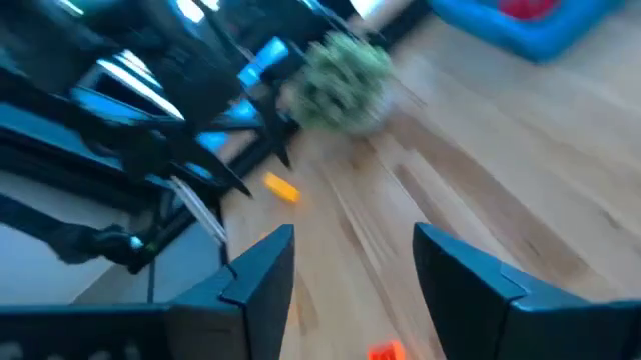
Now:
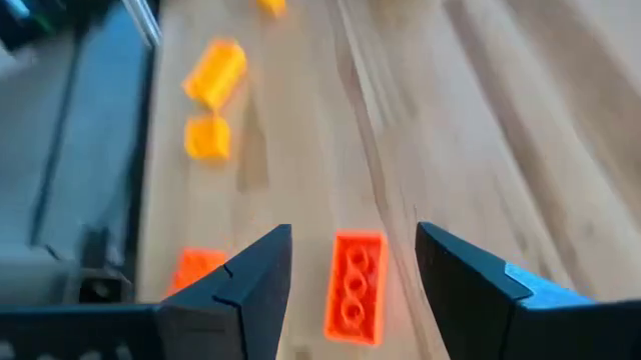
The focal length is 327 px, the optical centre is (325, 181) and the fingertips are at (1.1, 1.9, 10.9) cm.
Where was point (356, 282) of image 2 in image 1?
out of view
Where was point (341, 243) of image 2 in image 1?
[372, 357]
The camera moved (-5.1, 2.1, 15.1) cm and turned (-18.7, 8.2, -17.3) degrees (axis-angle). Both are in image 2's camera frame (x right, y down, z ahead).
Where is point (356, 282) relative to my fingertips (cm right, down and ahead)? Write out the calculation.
In image 1: out of view, so can't triangulate
Depth ≈ 20.3 cm
Right of the camera = (x − centre x) × depth ÷ focal length = (356 − 325) × 20.3 ÷ 327 = 1.9 cm
Down from the camera = (y − centre y) × depth ÷ focal length = (282 − 181) × 20.3 ÷ 327 = 6.3 cm
Offset = (right, down, depth) − fingertips = (1.9, 6.3, 20.3) − (1.1, 1.9, 10.9) = (0.8, 4.4, 9.4) cm
Would the fingertips close on that exact spot? no
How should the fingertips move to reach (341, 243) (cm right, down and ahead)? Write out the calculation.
In image 1: (372, 357)
Lens distortion: small
Without the rotation = (372, 357) rotated by (18.7, -8.2, 17.3) degrees = (289, 236)
Disparity in x = 289 − 341 = -52 px
Pixels from centre = 289 − 325 = -36 px
Depth = (focal length × move right − pixels from centre × move ahead) ÷ disparity = (327 × (-5.1) − (-36) × 15.1) ÷ (-52) = (-1667.7 − (-543.6)) ÷ (-52) = -1124.1 ÷ (-52) = 21.6 cm
Right of the camera = (x − centre x) × depth ÷ focal length = (341 − 325) × 21.6 ÷ 327 = 1.1 cm
Down from the camera = (y − centre y) × depth ÷ focal length = (243 − 181) × 21.6 ÷ 327 = 4.1 cm
Offset = (right, down, depth) − fingertips = (1.1, 4.1, 21.6) − (1.1, 1.9, 10.9) = (0.0, 2.2, 10.7) cm
Would the fingertips close on that exact spot? no
